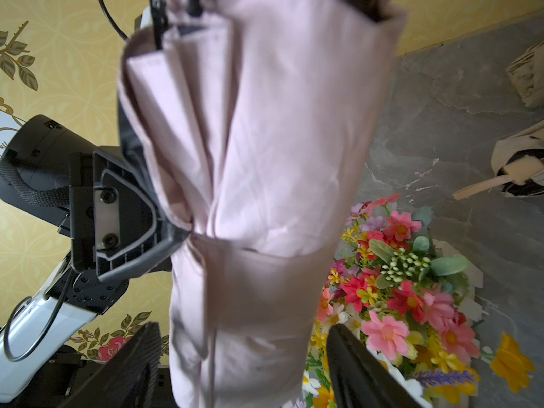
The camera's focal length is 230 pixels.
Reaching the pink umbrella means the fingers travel 0.3 centimetres right, 8.4 centimetres up and 1.0 centimetres back.
